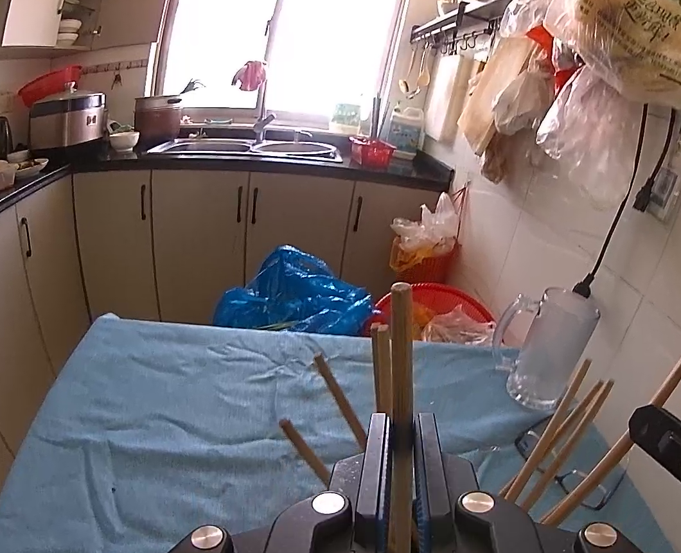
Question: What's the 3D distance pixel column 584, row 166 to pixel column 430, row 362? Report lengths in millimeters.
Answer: 429 millimeters

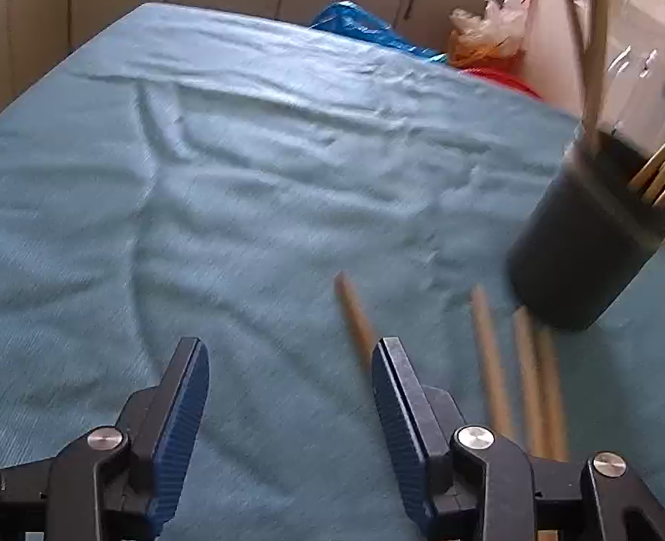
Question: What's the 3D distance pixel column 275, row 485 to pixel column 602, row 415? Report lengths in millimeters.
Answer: 181 millimeters

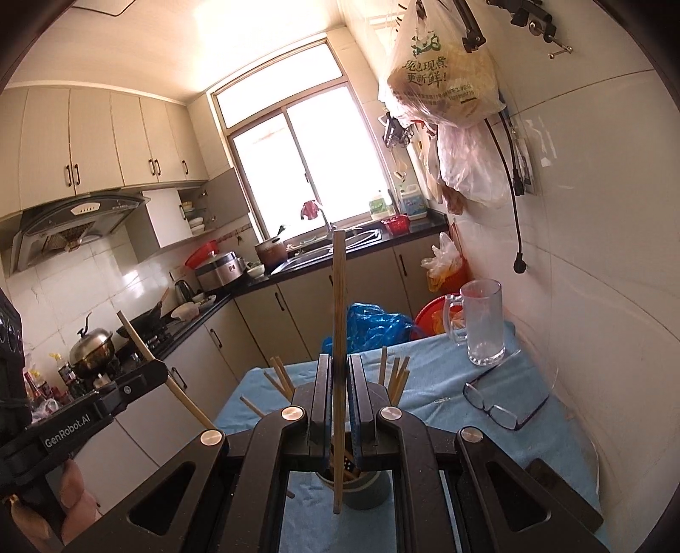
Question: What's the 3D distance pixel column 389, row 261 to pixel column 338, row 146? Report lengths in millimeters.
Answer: 1061 millimeters

